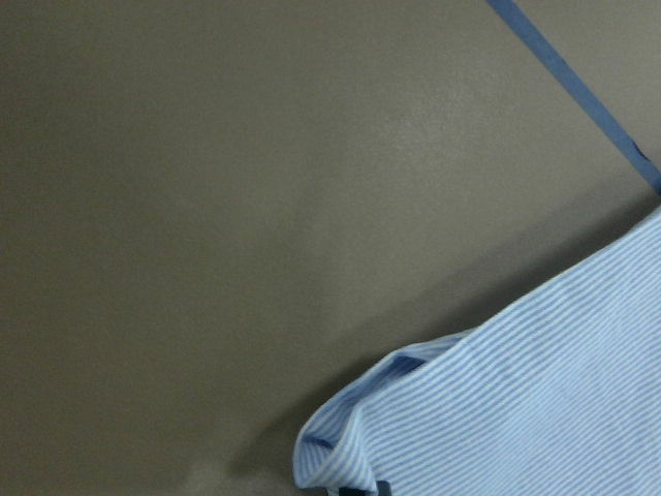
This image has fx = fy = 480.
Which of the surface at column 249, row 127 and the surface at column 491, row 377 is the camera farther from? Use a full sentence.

In terms of distance to the camera, between the surface at column 249, row 127 and the surface at column 491, row 377 the larger belongs to the surface at column 491, row 377.

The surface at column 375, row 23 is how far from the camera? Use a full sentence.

The depth of the surface at column 375, row 23 is 17.6 centimeters.

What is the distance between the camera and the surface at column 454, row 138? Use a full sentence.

Along the camera's viewing axis, the surface at column 454, row 138 is 19.1 centimeters out.

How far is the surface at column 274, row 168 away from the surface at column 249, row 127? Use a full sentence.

Going straight from the surface at column 274, row 168 to the surface at column 249, row 127 covers 1.5 centimeters.

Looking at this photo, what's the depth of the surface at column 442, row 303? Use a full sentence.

The surface at column 442, row 303 lies at roughly 18.9 centimeters from the camera.

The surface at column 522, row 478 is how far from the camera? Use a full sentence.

The distance between the lens and the surface at column 522, row 478 is 20.2 centimeters.

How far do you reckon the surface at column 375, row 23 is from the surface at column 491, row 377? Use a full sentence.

The distance separating the surface at column 375, row 23 and the surface at column 491, row 377 is roughly 14.1 centimeters.

